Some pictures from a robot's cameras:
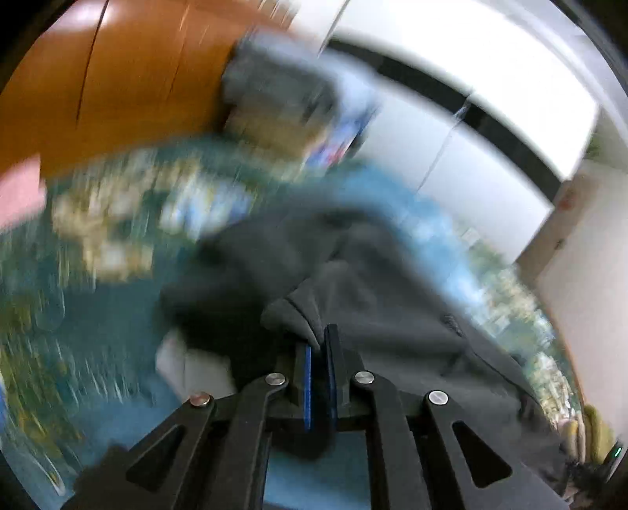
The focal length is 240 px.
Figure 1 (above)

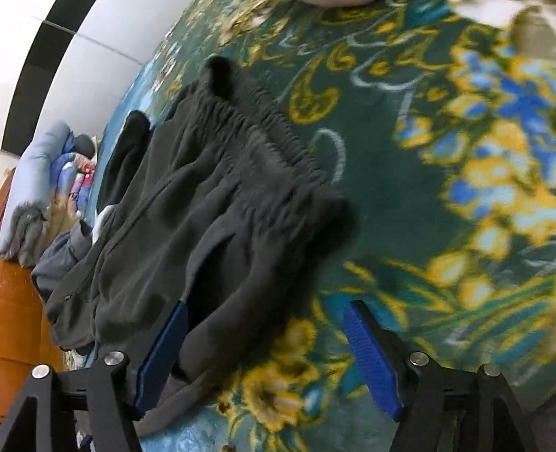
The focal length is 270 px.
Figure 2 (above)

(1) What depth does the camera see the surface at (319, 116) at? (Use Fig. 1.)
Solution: 61.2cm
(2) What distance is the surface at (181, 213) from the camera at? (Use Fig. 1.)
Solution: 39.3cm
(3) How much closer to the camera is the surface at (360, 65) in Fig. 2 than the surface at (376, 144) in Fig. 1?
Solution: 128.1cm
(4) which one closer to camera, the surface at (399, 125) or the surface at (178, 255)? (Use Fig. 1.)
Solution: the surface at (178, 255)
